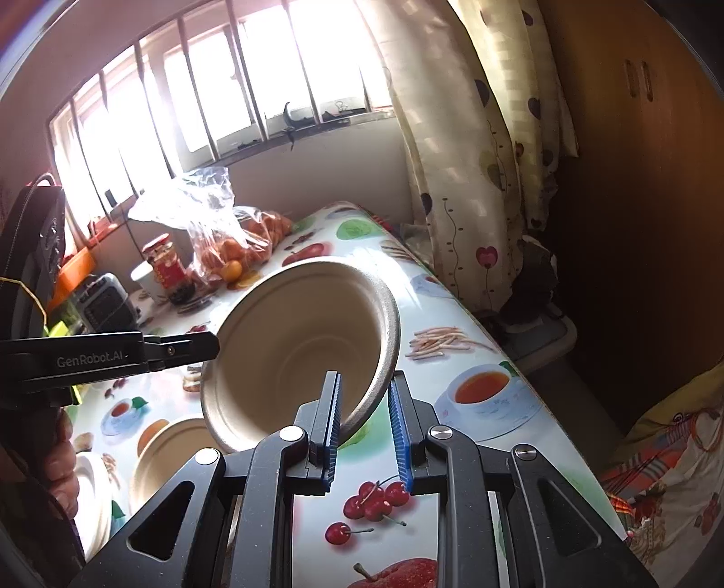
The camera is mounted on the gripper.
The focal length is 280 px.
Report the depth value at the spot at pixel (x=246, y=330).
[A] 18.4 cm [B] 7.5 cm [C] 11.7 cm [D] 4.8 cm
A
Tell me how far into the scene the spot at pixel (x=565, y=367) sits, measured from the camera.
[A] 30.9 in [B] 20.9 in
A
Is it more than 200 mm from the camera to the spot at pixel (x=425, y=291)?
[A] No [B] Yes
B
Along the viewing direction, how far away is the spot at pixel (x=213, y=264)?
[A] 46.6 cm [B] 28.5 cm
A
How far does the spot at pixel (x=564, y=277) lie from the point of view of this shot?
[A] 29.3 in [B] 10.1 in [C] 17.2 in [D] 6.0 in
A
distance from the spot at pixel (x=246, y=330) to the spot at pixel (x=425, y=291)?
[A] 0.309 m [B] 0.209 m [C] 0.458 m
B
